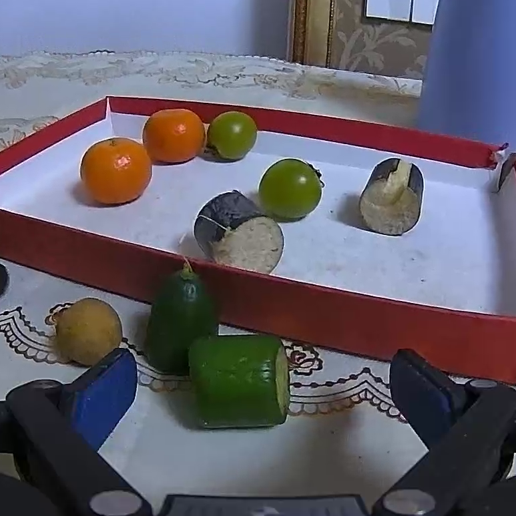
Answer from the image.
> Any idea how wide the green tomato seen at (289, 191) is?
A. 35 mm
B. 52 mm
A
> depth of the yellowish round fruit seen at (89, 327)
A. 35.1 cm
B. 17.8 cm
B
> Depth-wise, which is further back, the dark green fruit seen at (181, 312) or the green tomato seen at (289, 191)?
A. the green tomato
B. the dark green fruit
A
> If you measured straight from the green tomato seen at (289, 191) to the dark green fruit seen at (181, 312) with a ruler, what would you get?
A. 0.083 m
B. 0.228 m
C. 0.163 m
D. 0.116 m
D
